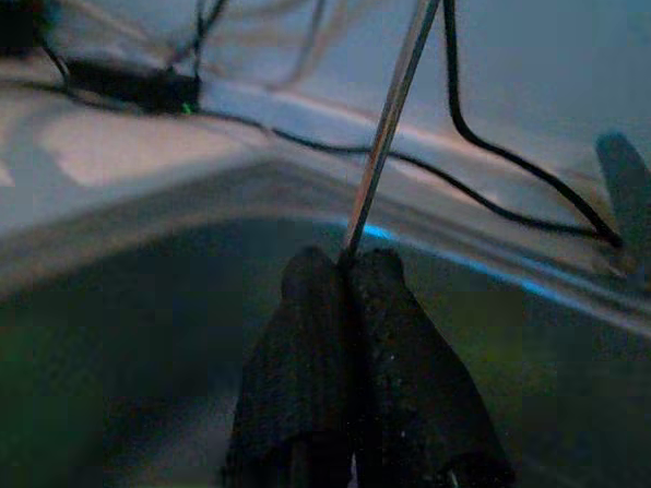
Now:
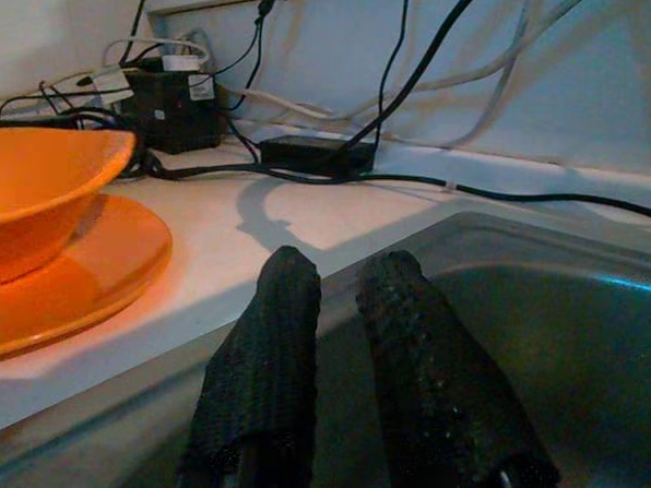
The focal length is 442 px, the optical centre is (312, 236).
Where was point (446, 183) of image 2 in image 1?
[263, 127]
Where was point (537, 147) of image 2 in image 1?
[354, 98]
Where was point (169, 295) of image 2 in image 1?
out of view
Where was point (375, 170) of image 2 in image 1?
[197, 105]
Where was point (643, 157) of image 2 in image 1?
[441, 118]
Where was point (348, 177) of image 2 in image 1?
[164, 110]
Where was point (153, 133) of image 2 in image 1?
out of view
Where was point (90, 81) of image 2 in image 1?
out of view
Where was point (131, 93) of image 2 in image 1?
out of view
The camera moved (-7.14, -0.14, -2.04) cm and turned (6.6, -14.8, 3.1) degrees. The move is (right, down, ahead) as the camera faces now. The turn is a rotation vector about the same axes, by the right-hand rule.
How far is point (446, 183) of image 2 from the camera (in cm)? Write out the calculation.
Match in image 1: (263, 127)
Lens distortion: small
Without the rotation = (263, 127) rotated by (-6.6, 14.8, -3.1) degrees = (373, 179)
Shift in x = 373 − 446 = -73 px
Pixels from centre = 373 − 312 = 61 px
Depth = (focal length × move right − pixels from centre × move ahead) ÷ shift = (442 × (-7.14) − 61 × (-2.04)) ÷ (-73) = (-3155.88 − (-124.44)) ÷ (-73) = -3031.44 ÷ (-73) = 41.5 cm
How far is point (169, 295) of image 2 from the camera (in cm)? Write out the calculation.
Match in image 1: out of view, so can't triangulate
Depth by eye ≈ 25.8 cm
